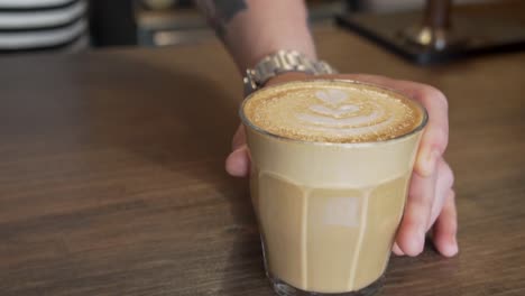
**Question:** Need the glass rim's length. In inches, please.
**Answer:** 3.4 in, roughly.

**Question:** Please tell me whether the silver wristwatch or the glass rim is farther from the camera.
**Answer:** The silver wristwatch, it's more distant.

